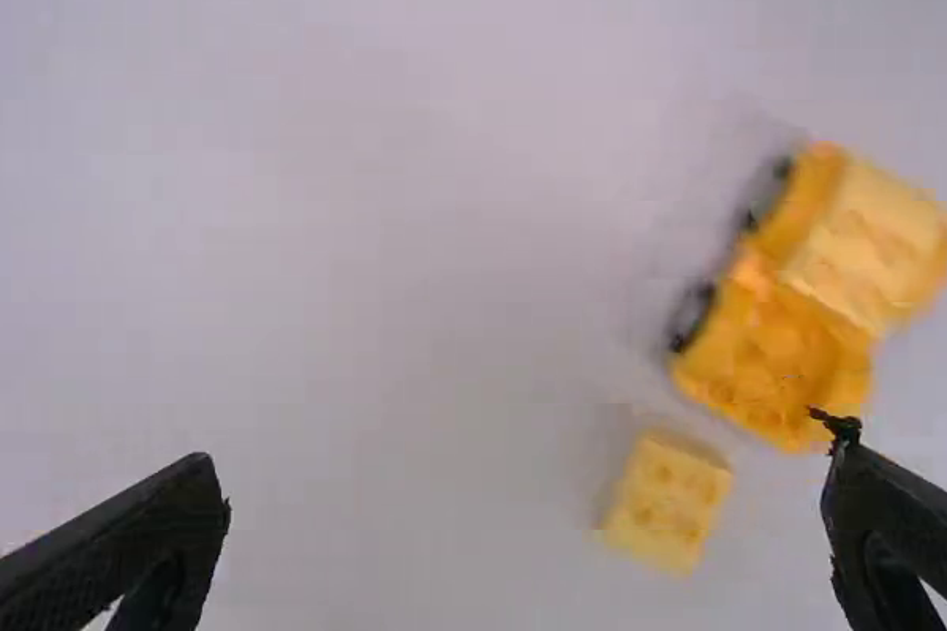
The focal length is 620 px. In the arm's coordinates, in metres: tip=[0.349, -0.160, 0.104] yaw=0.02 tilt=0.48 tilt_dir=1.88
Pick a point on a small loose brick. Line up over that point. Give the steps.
Small loose brick: pixel (669, 503)
Spot straight below the gripper: (575, 351)
Offset right in the image ~ 0.033 m
Offset up in the image ~ -0.049 m
Image right, in the arm's axes = (cos(yaw), sin(yaw)) = (cos(0.02), sin(0.02)) = (1.000, 0.020)
Image up, in the arm's axes = (-sin(yaw), cos(yaw)) = (-0.020, 1.000)
Move = offset right * image right + offset up * image up = 0.033 * (1.000, 0.020) + (-0.049) * (-0.020, 1.000) = (0.034, -0.048) m
Target = tip + move = (0.349, -0.160) + (0.034, -0.048) = (0.383, -0.208) m
Distance to move = sqrt(0.034**2 + (-0.048)**2) = 0.059 m
Lined up already (within 0.02 m)? 0.059 >= 0.02, so no
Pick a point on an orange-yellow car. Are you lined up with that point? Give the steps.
Orange-yellow car: pixel (775, 353)
Spot straight below the gripper: (575, 351)
Offset right in the image ~ 0.066 m
Offset up in the image ~ 0.004 m
Image right, in the arm's axes = (cos(yaw), sin(yaw)) = (cos(0.02), sin(0.02)) = (1.000, 0.020)
Image up, in the arm's axes = (-sin(yaw), cos(yaw)) = (-0.020, 1.000)
Move = offset right * image right + offset up * image up = 0.066 * (1.000, 0.020) + 0.004 * (-0.020, 1.000) = (0.066, 0.005) m
Target = tip + move = (0.349, -0.160) + (0.066, 0.005) = (0.415, -0.155) m
Distance to move = sqrt(0.066**2 + 0.005**2) = 0.066 m
Lined up (within 0.02 m)? 0.066 >= 0.02, so no
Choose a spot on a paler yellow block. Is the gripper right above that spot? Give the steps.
Paler yellow block: pixel (870, 247)
Spot straight below the gripper: (575, 351)
Offset right in the image ~ 0.088 m
Offset up in the image ~ 0.037 m
Image right, in the arm's axes = (cos(yaw), sin(yaw)) = (cos(0.02), sin(0.02)) = (1.000, 0.020)
Image up, in the arm's axes = (-sin(yaw), cos(yaw)) = (-0.020, 1.000)
Move = offset right * image right + offset up * image up = 0.088 * (1.000, 0.020) + 0.037 * (-0.020, 1.000) = (0.087, 0.039) m
Target = tip + move = (0.349, -0.160) + (0.087, 0.039) = (0.436, -0.121) m
Distance to move = sqrt(0.087**2 + 0.039**2) = 0.095 m
Lined up (within 0.02 m)? 0.095 >= 0.02, so no
